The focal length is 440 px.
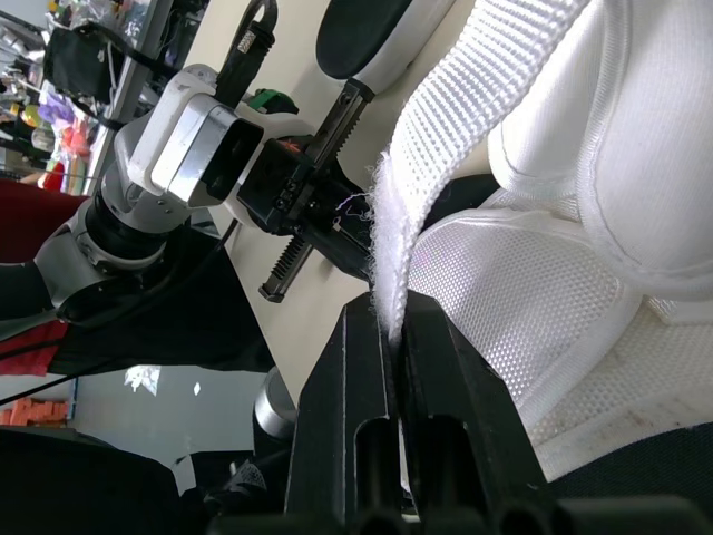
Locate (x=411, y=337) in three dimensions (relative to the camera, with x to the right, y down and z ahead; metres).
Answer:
(0.009, 0.011, 0.072)

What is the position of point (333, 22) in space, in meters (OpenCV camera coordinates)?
(-0.017, -0.165, 0.286)

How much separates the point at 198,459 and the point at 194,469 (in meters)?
0.021

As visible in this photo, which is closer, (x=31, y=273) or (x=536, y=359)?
(x=536, y=359)

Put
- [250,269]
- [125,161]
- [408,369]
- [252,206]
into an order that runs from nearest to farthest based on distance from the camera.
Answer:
[408,369] → [252,206] → [125,161] → [250,269]

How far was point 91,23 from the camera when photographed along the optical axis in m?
1.136

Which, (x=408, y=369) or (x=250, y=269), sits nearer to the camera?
(x=408, y=369)

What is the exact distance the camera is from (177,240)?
34.8 cm

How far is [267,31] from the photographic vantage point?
0.178 m

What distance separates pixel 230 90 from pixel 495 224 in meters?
0.126

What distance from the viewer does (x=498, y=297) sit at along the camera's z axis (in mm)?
148

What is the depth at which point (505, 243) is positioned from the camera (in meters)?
0.158

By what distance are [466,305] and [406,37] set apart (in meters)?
0.179

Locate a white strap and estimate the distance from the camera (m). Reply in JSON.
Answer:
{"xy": [447, 134], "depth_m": 0.071}

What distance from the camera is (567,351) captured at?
0.119m

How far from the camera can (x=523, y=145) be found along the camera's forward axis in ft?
0.494

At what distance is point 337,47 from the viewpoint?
11.02 inches

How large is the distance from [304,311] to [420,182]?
22.5cm
